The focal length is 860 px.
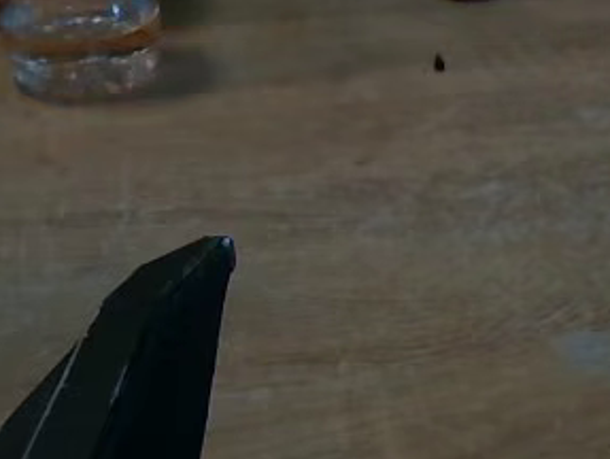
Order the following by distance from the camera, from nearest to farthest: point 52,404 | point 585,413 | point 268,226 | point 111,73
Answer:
point 52,404 < point 585,413 < point 268,226 < point 111,73

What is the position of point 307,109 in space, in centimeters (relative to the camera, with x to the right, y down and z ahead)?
(0.1, -4.9, 35.2)

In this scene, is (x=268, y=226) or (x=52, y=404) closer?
(x=52, y=404)

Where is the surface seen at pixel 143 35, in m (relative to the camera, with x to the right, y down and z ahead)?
(-0.066, -0.080, 0.358)

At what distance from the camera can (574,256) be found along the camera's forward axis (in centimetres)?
27.0

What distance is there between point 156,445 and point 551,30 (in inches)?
15.23

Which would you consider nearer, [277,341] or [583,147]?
[277,341]

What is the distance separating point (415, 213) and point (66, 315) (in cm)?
11.2

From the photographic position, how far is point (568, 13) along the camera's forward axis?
0.448 meters

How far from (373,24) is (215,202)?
175mm

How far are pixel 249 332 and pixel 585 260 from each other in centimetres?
10.6

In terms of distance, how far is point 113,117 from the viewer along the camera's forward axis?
0.344 m

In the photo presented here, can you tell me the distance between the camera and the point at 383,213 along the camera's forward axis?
0.949ft

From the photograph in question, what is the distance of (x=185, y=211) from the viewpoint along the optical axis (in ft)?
0.955

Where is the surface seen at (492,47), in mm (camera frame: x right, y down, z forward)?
(91, -87, 407)

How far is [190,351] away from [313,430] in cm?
12.4

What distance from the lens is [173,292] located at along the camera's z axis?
96 mm

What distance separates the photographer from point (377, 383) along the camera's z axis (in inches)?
8.96

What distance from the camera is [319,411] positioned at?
0.725 ft

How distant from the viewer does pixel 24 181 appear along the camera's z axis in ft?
1.004

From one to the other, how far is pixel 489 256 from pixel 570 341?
0.042 m

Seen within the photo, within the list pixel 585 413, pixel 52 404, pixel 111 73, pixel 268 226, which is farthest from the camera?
pixel 111 73
